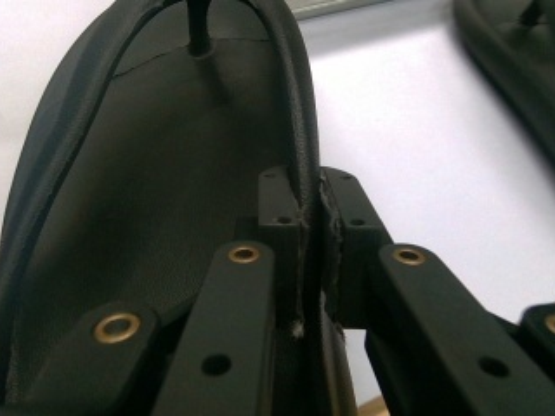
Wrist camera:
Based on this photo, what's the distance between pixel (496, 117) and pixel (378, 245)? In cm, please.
19.8 cm.
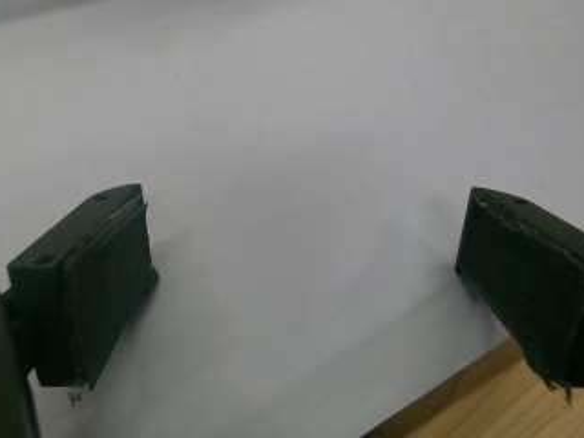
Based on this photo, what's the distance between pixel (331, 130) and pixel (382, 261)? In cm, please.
5.0 cm.
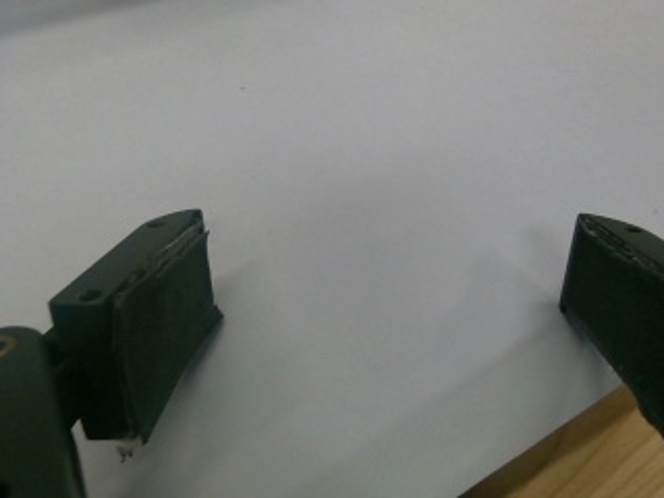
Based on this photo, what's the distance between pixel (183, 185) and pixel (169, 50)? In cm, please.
6.5 cm.
